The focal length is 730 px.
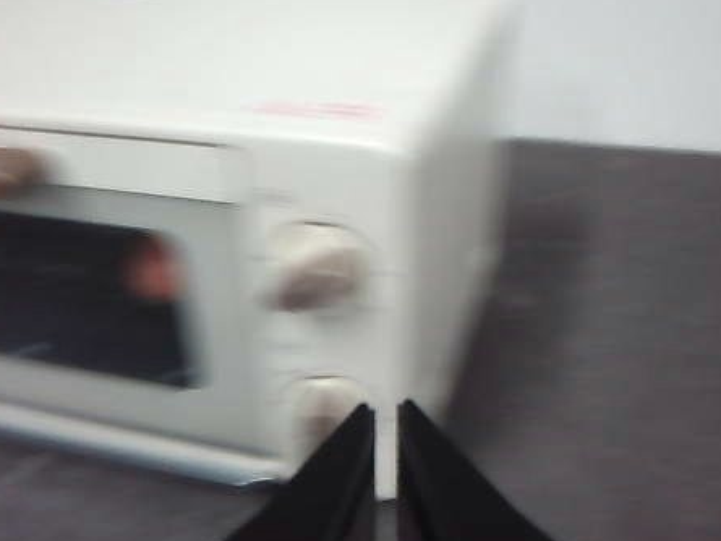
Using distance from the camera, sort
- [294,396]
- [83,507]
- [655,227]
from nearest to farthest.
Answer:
1. [294,396]
2. [83,507]
3. [655,227]

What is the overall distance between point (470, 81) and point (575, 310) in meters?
0.227

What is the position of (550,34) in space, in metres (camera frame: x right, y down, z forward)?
(0.171, -0.213, 0.651)

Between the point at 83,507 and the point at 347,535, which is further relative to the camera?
the point at 83,507

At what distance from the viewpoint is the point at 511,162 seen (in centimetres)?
66.8

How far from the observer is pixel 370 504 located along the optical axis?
0.352 ft

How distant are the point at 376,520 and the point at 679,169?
44.5 centimetres

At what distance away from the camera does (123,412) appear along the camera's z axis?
36.5cm

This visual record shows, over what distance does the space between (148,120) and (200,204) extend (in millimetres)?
35

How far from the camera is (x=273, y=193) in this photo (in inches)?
10.28

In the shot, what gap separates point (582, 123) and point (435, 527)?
65.8 cm

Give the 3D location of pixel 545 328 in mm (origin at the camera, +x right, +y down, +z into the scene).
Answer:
(119, 37, 469)

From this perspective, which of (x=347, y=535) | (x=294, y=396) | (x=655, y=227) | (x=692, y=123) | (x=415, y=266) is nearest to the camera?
(x=347, y=535)

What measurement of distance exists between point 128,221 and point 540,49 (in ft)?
1.589

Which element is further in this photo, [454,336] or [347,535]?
[454,336]

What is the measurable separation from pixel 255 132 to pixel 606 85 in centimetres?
49.9

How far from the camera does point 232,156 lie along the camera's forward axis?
259mm

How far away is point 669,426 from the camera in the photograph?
1.290 ft

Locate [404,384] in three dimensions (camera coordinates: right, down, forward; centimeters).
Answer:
(1.7, 4.6, 29.2)

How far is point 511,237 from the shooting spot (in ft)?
1.853

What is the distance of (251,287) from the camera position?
289mm

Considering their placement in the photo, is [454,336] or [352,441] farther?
[454,336]

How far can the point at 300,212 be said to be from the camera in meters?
0.262
